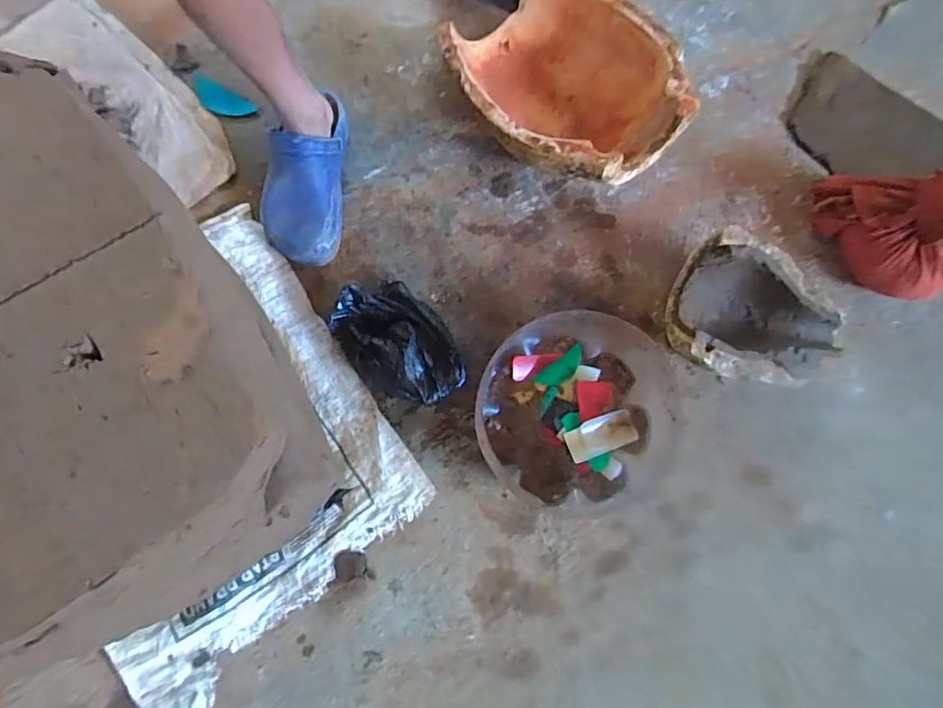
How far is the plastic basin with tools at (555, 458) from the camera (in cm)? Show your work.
Edge pixels: (577, 309), (577, 516)
Real span ~ 26.8 cm
Span in pixels = 516 - 309 = 207 px
Focal length ~ 520 px
Depth = focal length * real span / span in pixels = 520 * 26.8 / 207 = 67.3 cm
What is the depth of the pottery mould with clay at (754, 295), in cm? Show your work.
Edge pixels: (683, 265), (839, 353)
Real span ~ 24.9 cm
Span in pixels = sqrt((839 - 683)**2 + (353 - 265)**2) = 179 px
Depth = focal length * real span / span in pixels = 520 * 24.9 / 179 = 72.3 cm
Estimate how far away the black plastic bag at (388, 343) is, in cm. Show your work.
Edge pixels: (349, 284), (440, 402)
Real span ~ 20.5 cm
Span in pixels = sqrt((440 - 349)**2 + (402 - 284)**2) = 149 px
Depth = focal length * real span / span in pixels = 520 * 20.5 / 149 = 71.5 cm
